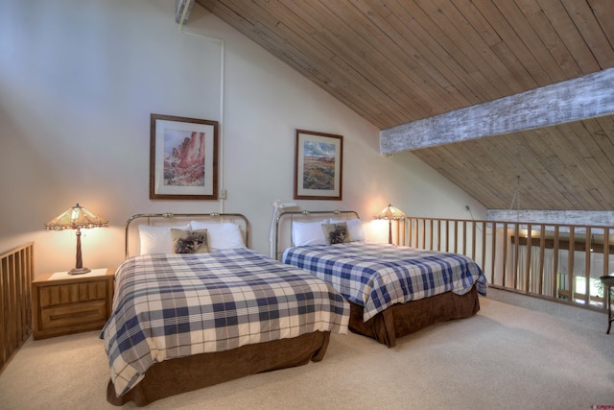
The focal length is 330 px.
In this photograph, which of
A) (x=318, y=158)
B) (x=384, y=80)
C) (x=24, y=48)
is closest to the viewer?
(x=24, y=48)

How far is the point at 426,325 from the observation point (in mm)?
3141

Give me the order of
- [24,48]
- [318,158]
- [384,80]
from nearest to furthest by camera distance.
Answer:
[24,48]
[384,80]
[318,158]

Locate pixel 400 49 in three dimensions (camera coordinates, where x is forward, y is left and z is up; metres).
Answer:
(3.54, -1.02, 1.69)

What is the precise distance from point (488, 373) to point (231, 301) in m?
1.93

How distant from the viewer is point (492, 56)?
3.23 meters

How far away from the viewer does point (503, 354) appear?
2.66 meters

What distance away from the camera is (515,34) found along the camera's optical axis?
2.92 m

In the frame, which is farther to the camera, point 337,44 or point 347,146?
point 347,146

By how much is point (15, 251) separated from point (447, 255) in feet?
13.3

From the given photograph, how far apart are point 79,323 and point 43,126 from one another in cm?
196

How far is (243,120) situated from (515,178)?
4.49 metres

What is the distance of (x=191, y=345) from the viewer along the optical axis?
77.3 inches

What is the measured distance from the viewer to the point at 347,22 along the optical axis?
3416 mm

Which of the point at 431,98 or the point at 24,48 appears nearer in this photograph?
the point at 24,48

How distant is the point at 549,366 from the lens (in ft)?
8.05

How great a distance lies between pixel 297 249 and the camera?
13.4 feet

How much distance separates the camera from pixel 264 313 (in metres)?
2.18

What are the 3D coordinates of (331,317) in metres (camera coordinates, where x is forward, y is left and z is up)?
(2.46, -0.18, -0.85)

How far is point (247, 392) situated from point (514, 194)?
229 inches

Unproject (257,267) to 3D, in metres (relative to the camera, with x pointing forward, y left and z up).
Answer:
(2.86, 0.43, -0.55)

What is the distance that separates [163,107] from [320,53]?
6.64ft
